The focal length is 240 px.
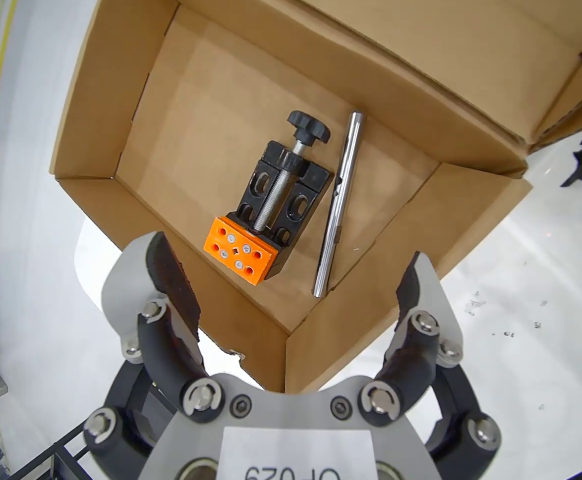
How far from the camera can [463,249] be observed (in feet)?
0.384

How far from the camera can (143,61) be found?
0.220m

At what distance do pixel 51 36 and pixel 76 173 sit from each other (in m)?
1.927

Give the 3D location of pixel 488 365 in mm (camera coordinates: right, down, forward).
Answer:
(159, 101, 184)

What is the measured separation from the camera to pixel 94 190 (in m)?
0.240

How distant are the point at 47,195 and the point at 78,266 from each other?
176.9 centimetres

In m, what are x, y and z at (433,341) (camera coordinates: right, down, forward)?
(0.045, 0.032, 0.074)

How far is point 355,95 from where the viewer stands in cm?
16.6

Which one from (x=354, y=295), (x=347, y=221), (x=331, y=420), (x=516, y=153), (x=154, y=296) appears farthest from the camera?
(x=347, y=221)

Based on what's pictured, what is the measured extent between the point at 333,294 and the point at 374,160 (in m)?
0.115

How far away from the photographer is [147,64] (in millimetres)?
225

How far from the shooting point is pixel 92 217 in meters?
0.217

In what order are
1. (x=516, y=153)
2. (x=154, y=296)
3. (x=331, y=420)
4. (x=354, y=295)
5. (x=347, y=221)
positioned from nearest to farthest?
(x=331, y=420) < (x=154, y=296) < (x=516, y=153) < (x=354, y=295) < (x=347, y=221)

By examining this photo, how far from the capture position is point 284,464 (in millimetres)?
48

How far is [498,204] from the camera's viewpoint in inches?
4.27

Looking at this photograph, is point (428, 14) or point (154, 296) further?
point (428, 14)

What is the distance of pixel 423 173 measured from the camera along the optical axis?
177mm

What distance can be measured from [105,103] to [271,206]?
198mm

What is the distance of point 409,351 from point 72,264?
2106mm

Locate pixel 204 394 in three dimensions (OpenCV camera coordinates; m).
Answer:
(-0.022, 0.040, 0.059)

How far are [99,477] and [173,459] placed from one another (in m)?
3.922

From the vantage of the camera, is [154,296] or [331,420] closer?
[331,420]
